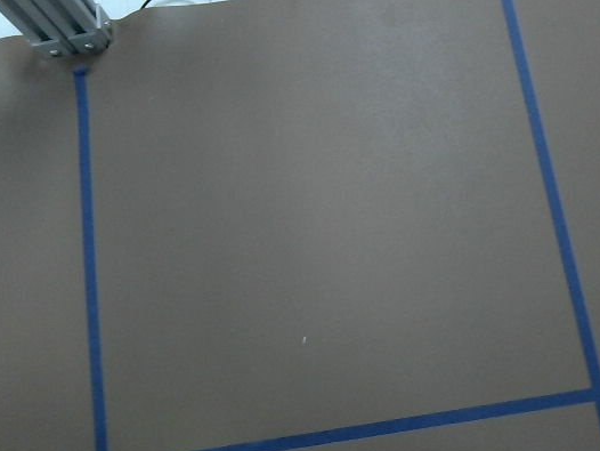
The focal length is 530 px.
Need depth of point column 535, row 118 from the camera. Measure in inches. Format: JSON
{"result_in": 18.4}
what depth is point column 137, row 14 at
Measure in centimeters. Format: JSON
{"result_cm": 50.4}
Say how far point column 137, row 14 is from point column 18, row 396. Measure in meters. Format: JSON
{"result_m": 0.352}
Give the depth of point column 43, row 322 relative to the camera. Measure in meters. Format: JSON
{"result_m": 0.444}
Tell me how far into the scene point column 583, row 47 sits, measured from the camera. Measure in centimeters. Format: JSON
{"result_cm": 48.1}
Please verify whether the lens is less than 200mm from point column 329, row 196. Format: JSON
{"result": false}
